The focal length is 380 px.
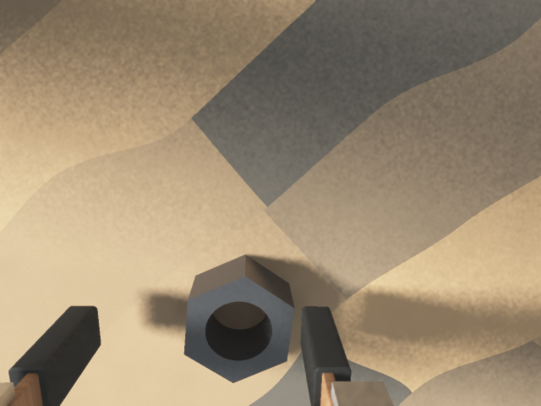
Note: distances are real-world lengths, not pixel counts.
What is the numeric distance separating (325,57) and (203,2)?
4.6 centimetres

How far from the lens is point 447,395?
6.94 inches

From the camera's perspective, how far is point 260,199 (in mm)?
148

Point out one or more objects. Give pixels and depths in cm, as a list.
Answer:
- nut [238,344]: 15.1 cm

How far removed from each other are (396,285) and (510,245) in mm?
50

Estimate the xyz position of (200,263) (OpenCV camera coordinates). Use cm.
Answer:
(-2.8, 2.4, 15.3)

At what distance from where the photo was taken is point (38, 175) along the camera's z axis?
14.1cm

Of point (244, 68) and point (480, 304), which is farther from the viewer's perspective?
point (480, 304)

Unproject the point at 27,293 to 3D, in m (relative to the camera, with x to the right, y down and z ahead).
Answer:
(-0.097, 0.036, 0.152)

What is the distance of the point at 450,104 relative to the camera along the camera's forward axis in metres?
0.143

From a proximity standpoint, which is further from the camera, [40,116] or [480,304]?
[480,304]

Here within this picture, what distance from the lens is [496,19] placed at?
136mm

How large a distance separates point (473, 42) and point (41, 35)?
0.497ft

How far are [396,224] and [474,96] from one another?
0.184ft

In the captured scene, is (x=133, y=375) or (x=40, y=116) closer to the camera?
(x=40, y=116)

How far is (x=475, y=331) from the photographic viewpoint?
0.168 m

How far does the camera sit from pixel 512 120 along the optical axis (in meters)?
0.146

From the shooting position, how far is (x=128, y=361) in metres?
0.163
